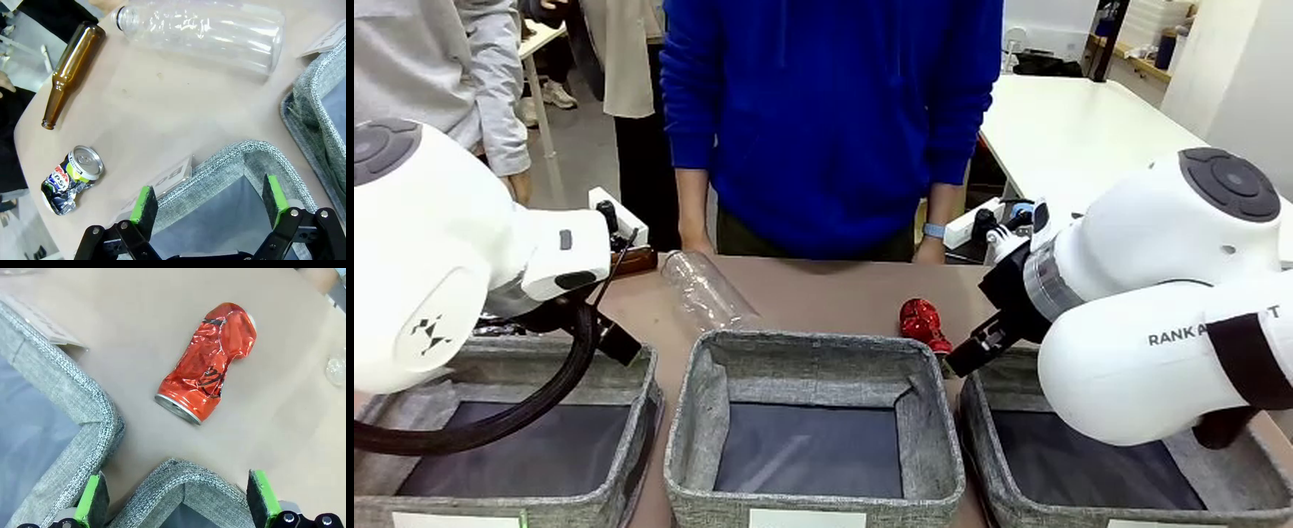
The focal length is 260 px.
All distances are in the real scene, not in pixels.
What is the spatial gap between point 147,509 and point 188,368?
0.427 feet

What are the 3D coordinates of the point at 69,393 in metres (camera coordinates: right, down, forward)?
(-0.090, -0.005, 0.212)

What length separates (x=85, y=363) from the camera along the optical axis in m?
0.258

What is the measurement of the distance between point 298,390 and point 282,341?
6.4 centimetres

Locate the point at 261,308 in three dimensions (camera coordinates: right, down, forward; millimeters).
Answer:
(113, -115, 305)

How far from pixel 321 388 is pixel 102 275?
0.308 m

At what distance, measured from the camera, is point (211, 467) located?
0.850 feet

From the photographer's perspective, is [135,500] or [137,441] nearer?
[135,500]

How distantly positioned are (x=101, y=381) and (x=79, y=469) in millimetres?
125

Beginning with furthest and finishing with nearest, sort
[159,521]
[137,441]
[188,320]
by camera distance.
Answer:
[188,320]
[137,441]
[159,521]

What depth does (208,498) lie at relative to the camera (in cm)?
23.0

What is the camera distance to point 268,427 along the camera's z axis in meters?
0.277

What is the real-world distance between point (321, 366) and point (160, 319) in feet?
0.713

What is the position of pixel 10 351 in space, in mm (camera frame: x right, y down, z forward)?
(-166, -49, 227)

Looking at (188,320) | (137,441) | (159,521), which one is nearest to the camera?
(159,521)

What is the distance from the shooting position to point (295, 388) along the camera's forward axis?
0.958 feet

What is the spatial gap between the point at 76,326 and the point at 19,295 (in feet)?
0.308

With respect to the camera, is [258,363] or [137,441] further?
[258,363]

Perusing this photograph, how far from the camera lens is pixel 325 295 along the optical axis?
335 mm

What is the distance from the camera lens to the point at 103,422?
15.4 centimetres

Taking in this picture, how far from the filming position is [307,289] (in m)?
0.327

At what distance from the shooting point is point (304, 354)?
303mm
